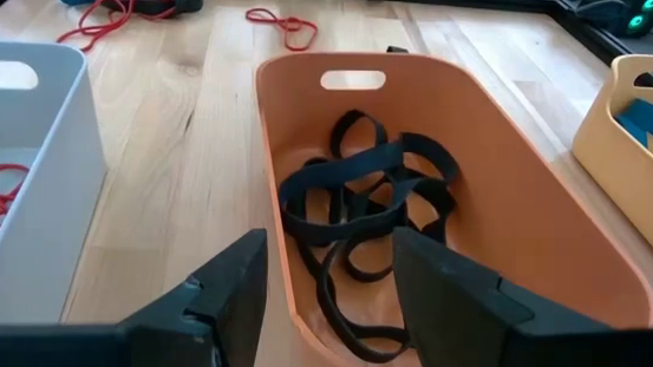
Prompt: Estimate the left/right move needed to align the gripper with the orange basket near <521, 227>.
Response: Right by 4.6 inches.

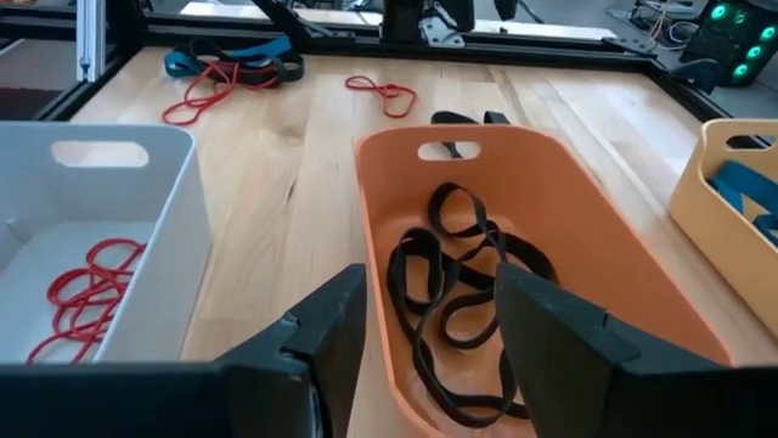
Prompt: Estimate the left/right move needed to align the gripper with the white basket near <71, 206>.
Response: Left by 9.2 inches.

